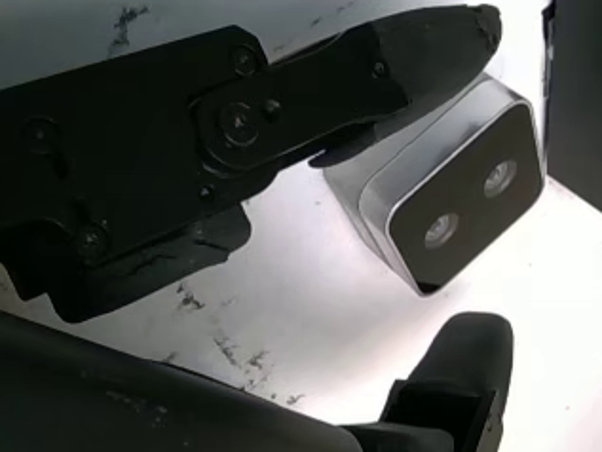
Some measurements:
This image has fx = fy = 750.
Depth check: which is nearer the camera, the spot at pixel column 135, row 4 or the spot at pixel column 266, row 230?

The spot at pixel column 135, row 4.

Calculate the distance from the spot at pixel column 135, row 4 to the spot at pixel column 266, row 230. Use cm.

Approximately 5.7 cm.

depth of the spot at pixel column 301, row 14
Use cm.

Approximately 13.4 cm.

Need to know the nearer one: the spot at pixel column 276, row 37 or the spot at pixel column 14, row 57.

The spot at pixel column 14, row 57.

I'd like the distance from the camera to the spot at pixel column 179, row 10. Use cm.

Approximately 12.0 cm.

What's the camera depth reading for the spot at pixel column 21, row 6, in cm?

Approximately 10.7 cm.

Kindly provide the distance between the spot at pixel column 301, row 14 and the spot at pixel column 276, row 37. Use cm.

Approximately 0.6 cm.

